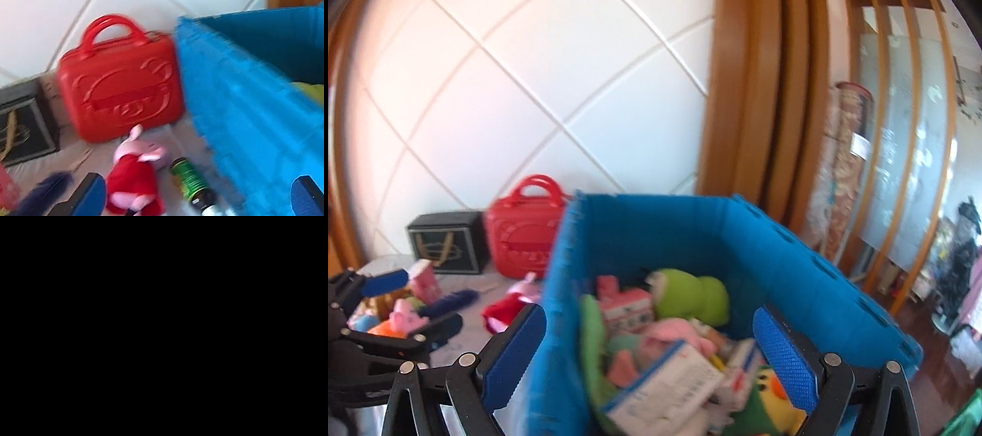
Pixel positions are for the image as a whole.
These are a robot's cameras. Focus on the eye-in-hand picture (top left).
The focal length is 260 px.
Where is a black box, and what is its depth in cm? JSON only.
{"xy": [6, 129], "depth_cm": 50.9}
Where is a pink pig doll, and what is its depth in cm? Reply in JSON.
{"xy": [137, 175], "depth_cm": 43.8}
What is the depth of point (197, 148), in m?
0.607
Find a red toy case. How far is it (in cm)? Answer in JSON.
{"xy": [120, 91], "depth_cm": 56.6}
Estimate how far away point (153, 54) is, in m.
0.559
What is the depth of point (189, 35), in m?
0.419
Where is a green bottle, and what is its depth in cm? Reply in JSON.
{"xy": [196, 188], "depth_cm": 45.5}
